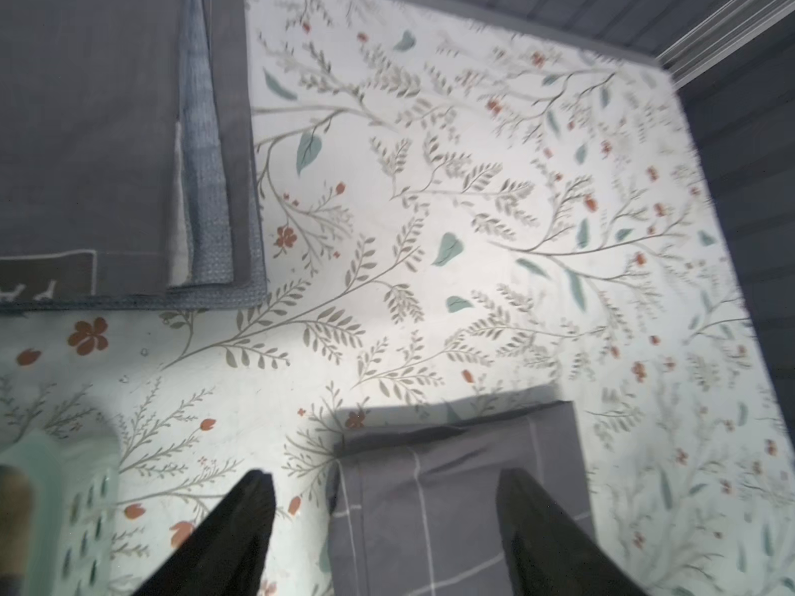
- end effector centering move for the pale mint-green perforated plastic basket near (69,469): left by 0.086 meters, up by 0.006 meters
